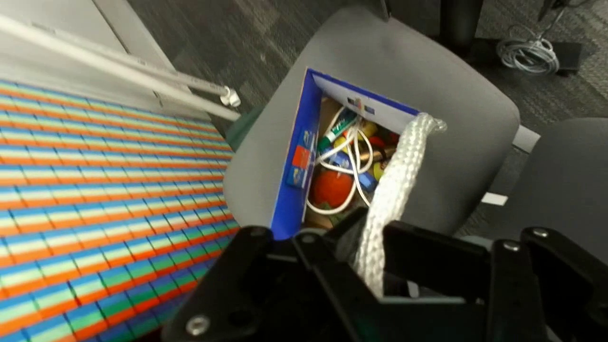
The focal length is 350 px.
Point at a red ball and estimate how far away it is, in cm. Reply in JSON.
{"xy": [332, 184], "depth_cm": 61.7}
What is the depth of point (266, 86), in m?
1.384
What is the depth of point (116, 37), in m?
1.656
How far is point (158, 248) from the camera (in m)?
0.618
